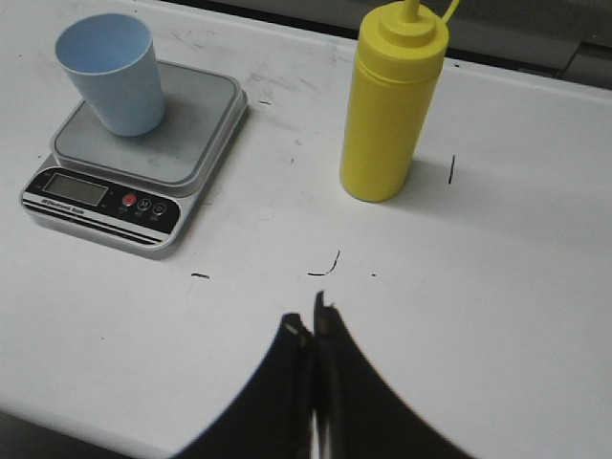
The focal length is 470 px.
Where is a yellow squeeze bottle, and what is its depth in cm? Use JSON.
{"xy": [403, 42], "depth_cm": 30.9}
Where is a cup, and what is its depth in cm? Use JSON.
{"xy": [105, 52], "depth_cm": 40.6}
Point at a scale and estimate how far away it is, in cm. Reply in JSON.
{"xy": [126, 193], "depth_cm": 41.8}
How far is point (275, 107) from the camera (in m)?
0.511
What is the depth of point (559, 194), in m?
0.456
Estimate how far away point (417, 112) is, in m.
0.349
